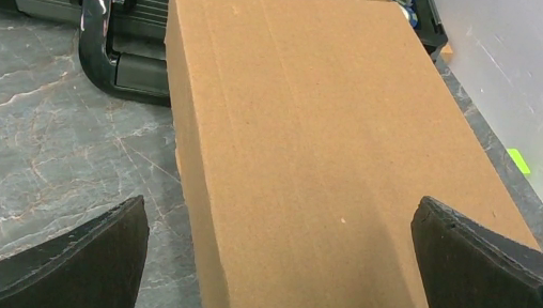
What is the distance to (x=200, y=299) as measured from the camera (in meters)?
0.226

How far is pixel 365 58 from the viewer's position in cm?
23.2

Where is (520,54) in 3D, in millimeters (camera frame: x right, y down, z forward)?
(206, -83, 376)

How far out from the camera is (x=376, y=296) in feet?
0.490

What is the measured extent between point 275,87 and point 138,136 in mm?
114

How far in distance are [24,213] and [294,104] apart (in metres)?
0.150

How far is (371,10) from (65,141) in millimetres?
191

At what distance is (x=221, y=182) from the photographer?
0.165m

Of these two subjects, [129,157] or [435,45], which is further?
[435,45]

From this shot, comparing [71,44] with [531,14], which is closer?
[71,44]

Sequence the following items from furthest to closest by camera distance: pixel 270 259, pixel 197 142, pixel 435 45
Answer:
pixel 435 45 > pixel 197 142 > pixel 270 259

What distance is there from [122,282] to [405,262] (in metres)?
0.095

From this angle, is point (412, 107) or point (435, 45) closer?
point (412, 107)

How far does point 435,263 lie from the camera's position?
4.94 inches

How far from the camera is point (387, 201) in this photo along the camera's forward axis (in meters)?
0.178

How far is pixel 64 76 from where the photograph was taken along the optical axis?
11.83 inches

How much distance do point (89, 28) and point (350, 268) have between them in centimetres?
21.6

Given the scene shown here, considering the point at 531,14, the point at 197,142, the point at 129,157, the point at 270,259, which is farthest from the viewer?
the point at 531,14

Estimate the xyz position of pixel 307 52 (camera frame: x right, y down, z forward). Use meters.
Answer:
(0.018, -0.049, 0.224)

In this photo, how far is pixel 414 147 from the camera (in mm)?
201

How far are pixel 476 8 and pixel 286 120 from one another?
0.311 meters

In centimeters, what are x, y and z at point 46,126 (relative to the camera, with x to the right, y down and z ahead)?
(-13.2, -1.6, 27.4)

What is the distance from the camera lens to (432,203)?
13.3 centimetres
